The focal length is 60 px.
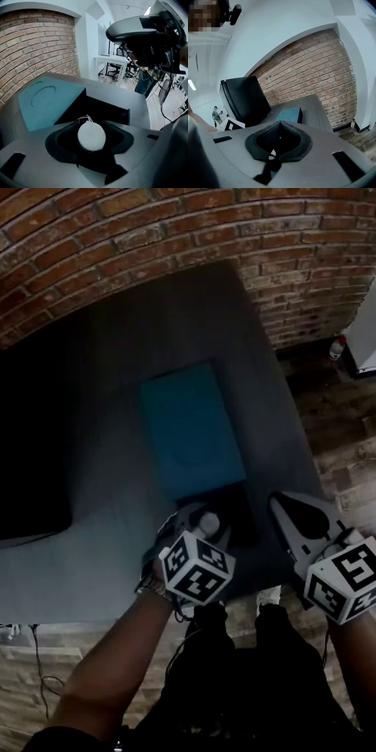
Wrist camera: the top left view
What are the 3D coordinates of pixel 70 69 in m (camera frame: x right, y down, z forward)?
(-0.345, -0.379, 0.749)

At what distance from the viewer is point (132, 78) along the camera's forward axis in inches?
77.26

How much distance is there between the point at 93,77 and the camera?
3.725 ft

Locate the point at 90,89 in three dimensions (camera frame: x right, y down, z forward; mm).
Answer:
(-16, -19, 240)

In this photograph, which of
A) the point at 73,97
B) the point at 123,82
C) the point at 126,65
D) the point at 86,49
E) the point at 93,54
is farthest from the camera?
the point at 123,82

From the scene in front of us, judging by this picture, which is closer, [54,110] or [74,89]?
[54,110]

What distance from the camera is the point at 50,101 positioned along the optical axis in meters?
0.098

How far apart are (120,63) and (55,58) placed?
0.923 meters

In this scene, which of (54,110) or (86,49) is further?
(86,49)

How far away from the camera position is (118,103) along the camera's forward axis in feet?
0.620

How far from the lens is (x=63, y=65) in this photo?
0.608m

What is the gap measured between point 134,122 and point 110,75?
2.013 metres

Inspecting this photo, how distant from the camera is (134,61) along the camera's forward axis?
4.13 inches

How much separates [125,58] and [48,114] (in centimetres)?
146.4

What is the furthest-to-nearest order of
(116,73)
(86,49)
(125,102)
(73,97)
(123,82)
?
(116,73) > (123,82) > (86,49) > (125,102) > (73,97)

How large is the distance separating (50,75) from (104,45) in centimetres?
174.0

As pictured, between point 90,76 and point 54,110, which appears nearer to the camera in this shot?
point 54,110

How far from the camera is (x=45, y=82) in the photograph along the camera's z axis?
0.153 metres

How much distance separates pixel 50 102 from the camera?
0.098m

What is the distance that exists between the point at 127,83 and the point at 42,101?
2.038m

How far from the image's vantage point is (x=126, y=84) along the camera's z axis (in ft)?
5.473

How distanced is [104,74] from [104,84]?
166.4 centimetres

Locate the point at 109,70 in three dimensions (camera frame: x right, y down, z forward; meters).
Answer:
(0.671, -1.022, 2.244)
